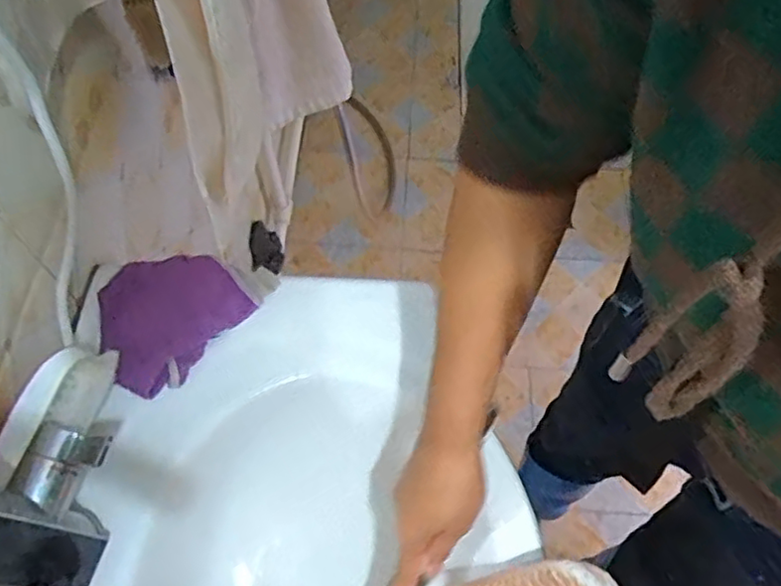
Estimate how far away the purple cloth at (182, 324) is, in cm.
57.9
